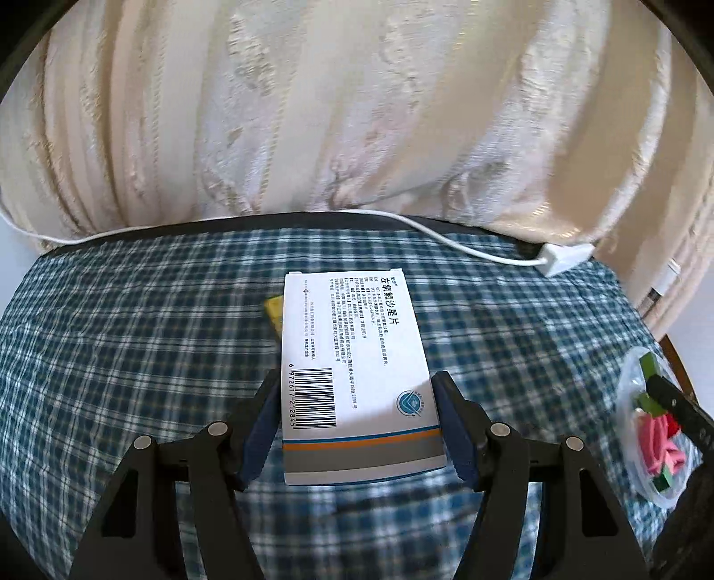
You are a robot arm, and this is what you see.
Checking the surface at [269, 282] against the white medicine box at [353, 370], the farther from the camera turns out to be the surface at [269, 282].
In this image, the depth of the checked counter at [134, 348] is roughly 19.2 cm.
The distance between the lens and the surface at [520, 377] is 22.0 cm.
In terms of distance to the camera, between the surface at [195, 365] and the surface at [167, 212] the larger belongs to the surface at [167, 212].
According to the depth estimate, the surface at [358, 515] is 13.4 cm from the camera.
